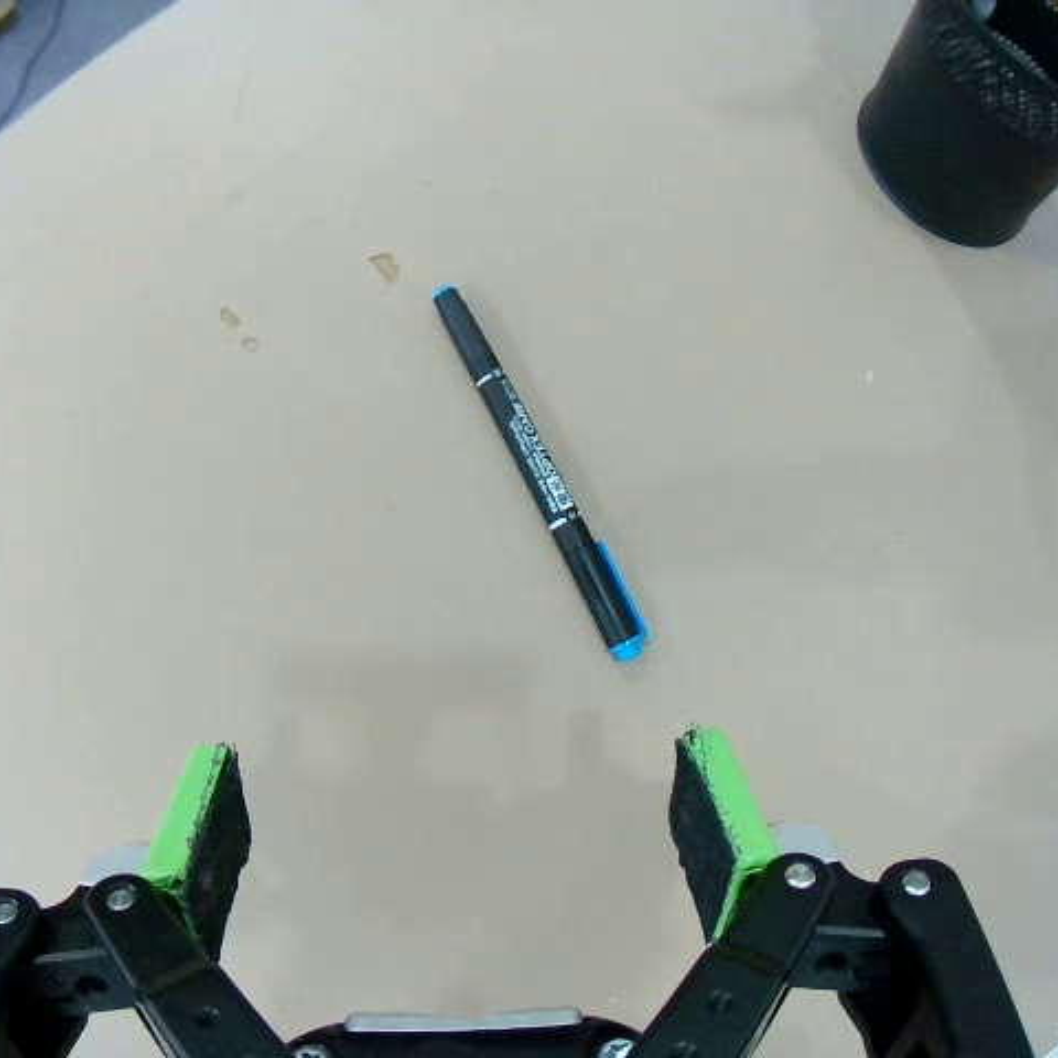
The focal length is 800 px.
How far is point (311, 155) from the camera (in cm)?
27.4
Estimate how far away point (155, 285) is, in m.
0.28
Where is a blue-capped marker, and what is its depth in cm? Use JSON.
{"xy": [538, 470], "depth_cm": 24.1}
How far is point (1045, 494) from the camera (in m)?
0.22
